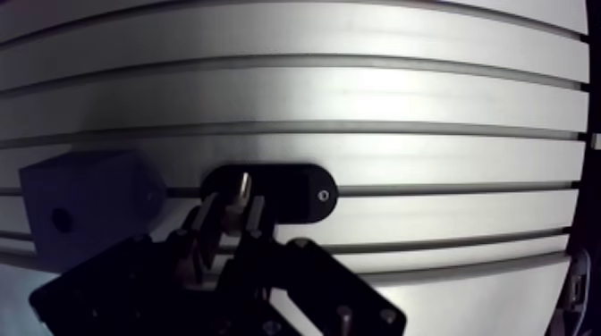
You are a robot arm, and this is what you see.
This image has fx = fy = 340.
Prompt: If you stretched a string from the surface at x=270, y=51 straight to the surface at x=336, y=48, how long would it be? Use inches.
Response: Best guess: 1.9 in.

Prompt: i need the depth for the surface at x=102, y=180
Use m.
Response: Estimated at 0.200 m.

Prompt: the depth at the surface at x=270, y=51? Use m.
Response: The camera is 0.239 m from the surface at x=270, y=51.

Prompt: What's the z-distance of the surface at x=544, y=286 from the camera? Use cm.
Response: Depth: 27.7 cm.

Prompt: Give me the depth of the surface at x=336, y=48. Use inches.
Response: The camera is 9.4 in from the surface at x=336, y=48.

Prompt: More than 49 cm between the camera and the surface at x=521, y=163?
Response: no

